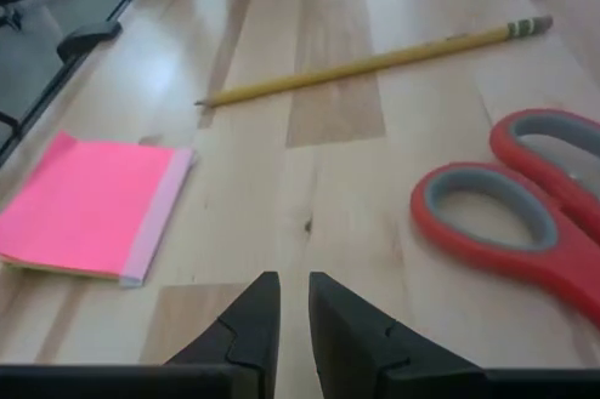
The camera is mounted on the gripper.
Input: Fingertips to the scissors, what's the distance?
Output: 81 millimetres
